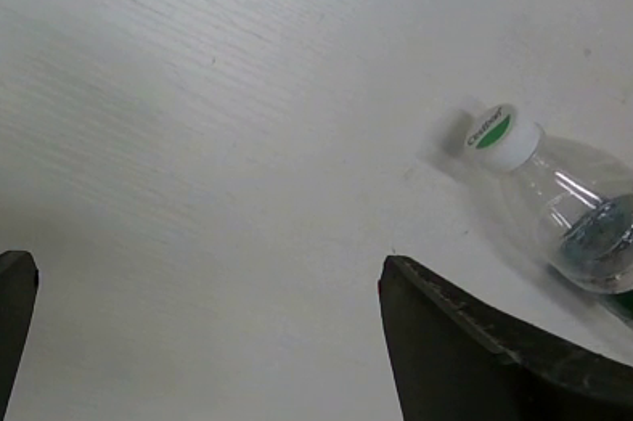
left/right shift for the bottle seen at x=580, y=208: 184 mm right
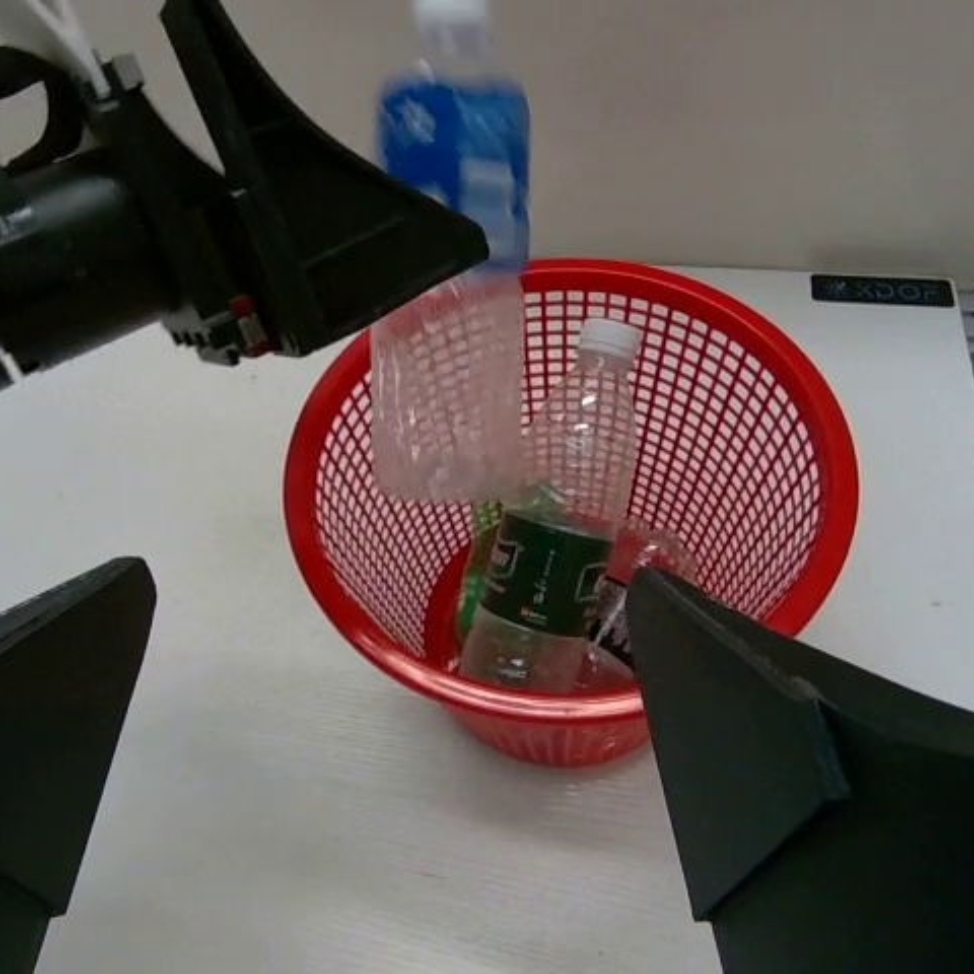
left/right shift for the dark green label: 70 mm right
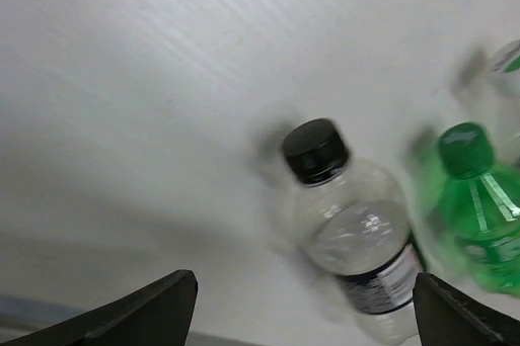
left/right shift for the bottle seen at x=490, y=211: 115 mm right
